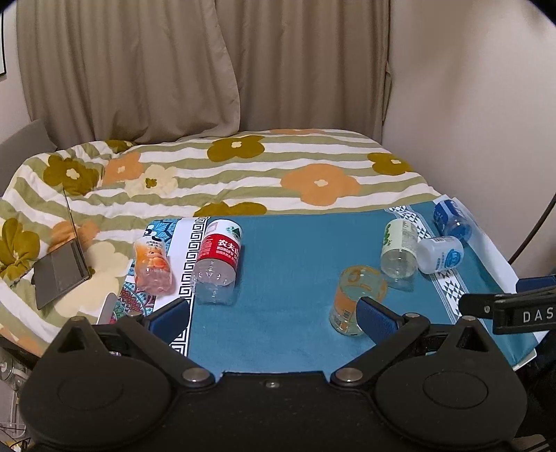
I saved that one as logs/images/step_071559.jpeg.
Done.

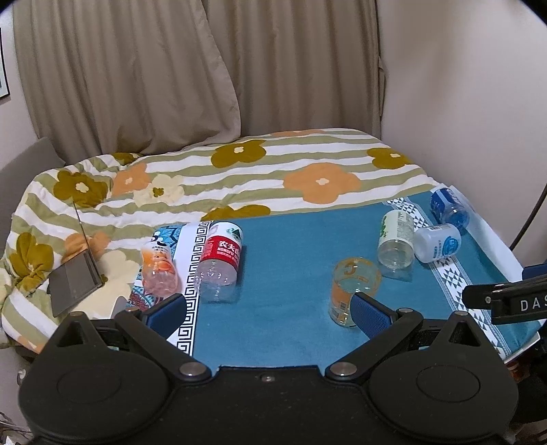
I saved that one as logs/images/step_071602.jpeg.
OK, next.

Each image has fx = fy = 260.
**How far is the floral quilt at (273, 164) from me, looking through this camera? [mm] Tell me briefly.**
It's roughly 1049 mm from the lens.

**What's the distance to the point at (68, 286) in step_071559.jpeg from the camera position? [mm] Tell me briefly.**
It's 561 mm away.

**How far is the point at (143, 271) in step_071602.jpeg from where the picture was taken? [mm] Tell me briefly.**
Depth: 359 mm.

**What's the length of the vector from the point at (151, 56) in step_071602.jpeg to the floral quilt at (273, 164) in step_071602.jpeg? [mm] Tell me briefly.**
They're about 920 mm apart.

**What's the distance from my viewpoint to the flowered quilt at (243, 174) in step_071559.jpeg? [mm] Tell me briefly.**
I'd estimate 972 mm.

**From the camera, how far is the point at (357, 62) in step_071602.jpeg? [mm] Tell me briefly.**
Depth: 1184 mm.

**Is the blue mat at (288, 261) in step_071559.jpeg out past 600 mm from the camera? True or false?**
false

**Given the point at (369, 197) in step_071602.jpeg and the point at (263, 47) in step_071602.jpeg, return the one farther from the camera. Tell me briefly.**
Farther: the point at (263, 47) in step_071602.jpeg

